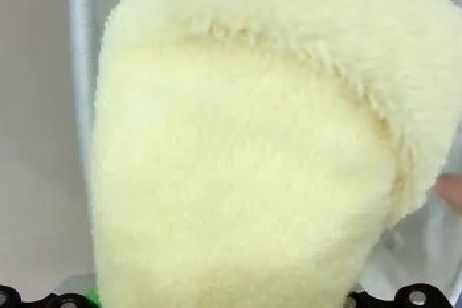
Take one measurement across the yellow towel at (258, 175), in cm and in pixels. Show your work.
Actual size ≈ 6.7 cm
Opposite edges: (88, 172), (434, 180)
Size in pixels = √((434 − 88)² + (180 − 172)²) = 346 px
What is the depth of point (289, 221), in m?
0.080
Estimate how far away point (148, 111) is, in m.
0.082
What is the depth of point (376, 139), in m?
0.078
